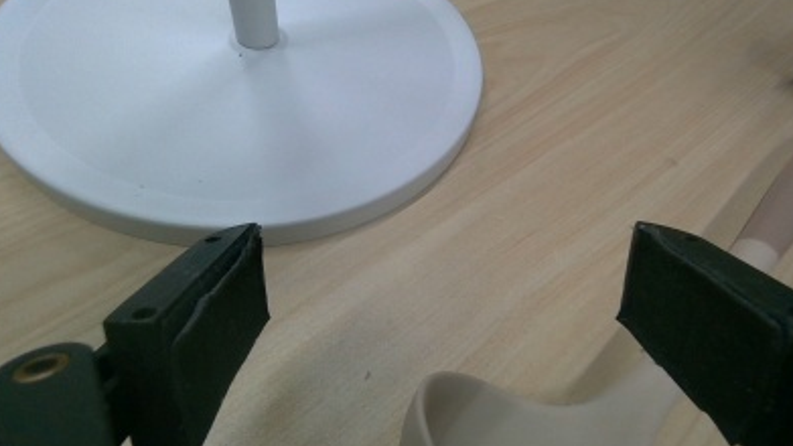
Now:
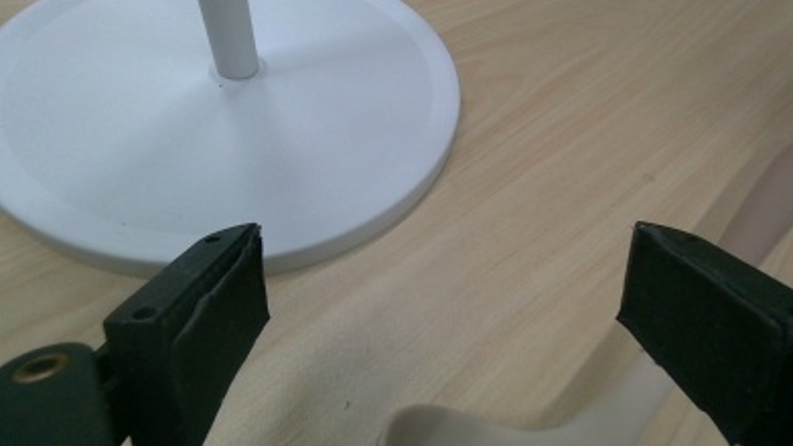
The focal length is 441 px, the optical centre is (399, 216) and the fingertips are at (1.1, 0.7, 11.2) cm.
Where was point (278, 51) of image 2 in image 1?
[299, 23]
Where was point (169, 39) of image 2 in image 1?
[189, 7]
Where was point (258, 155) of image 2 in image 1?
[277, 124]
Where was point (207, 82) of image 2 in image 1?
[227, 50]
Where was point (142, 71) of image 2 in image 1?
[162, 38]
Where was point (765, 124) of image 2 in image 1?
[791, 113]
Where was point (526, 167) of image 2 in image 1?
[547, 147]
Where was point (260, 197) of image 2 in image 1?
[278, 166]
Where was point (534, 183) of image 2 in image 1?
[556, 163]
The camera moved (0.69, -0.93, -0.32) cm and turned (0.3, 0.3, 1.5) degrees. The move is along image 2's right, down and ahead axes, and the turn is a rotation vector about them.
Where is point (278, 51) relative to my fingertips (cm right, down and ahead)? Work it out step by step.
Same point in image 1: (299, 23)
Lens distortion: small
Corrected for the turn = (299, 23) rotated by (-0.3, -0.3, -1.5) degrees = (292, 28)
Parallax in y = 28 - 51 = -23 px
Pixels from centre = 28 - 216 = -188 px
Depth = (focal length * move down - pixels from centre * move ahead) / parallax = (441 * (-0.93) - (-188) * (-0.32)) / (-23) = (-410.13 - 60.16) / (-23) = -470.29 / (-23) = 20.4 cm
Right of the camera = (x - centre x) * depth / focal length = (278 - 399) * 20.4 / 441 = -5.6 cm
Down from the camera = (y - centre y) * depth / focal length = (51 - 216) * 20.4 / 441 = -7.6 cm
Offset = (right, down, depth) - fingertips = (-5.6, -7.6, 20.4) - (1.1, 0.7, 11.2) = (-6.7, -8.3, 9.2) cm
Would closing now pinch that exact spot? no
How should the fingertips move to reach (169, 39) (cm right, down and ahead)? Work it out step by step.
Same point in image 1: (189, 7)
Lens distortion: small
Corrected for the turn = (189, 7) rotated by (-0.3, -0.3, -1.5) degrees = (181, 15)
Parallax in y = 15 - 39 = -24 px
Pixels from centre = 15 - 216 = -201 px
Depth = (focal length * move down - pixels from centre * move ahead) / parallax = (441 * (-0.93) - (-201) * (-0.32)) / (-24) = (-410.13 - 64.32) / (-24) = -474.45 / (-24) = 19.8 cm
Right of the camera ≈ -10.5 cm
Down from the camera ≈ -8.0 cm
Offset = (right, down, depth) - fingertips = (-10.5, -8.0, 19.8) - (1.1, 0.7, 11.2) = (-11.6, -8.7, 8.6) cm
Would closing now pinch that exact spot? no
